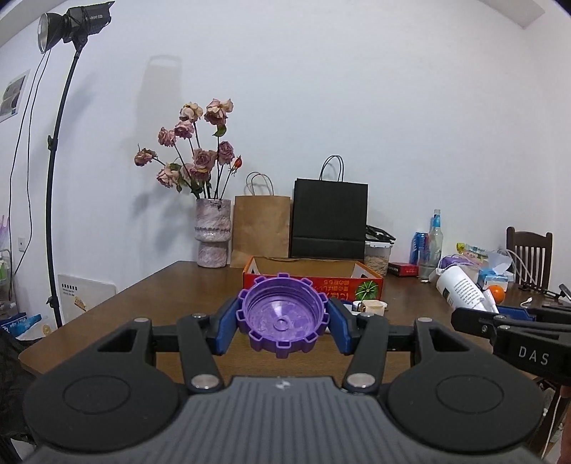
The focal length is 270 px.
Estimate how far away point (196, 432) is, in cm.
4.1
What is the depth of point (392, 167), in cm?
98.7
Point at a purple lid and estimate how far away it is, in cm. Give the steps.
Pixel: (284, 316)
Opposite edges: (239, 308), (327, 325)
Size in pixels = √((327 - 239)² + (325 - 308)²) = 90 px
True size ≈ 4.7 cm
Distance = focal length · true size / size in pixels = 270 · 4.7 / 90 = 14.1 cm
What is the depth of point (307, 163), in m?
0.986
